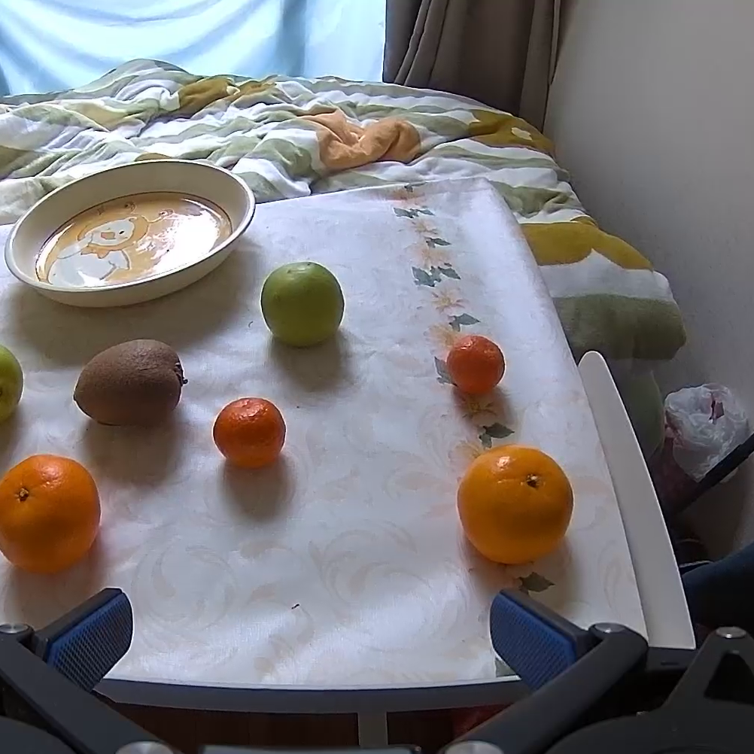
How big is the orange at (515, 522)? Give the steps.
Actual size ≈ 5.7 cm
Edge pixels: (515, 445), (515, 565)
Size in the image = 565 - 445 = 120 px
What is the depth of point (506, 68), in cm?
114.8
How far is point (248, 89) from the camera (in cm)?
106.1
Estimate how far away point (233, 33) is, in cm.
122.0
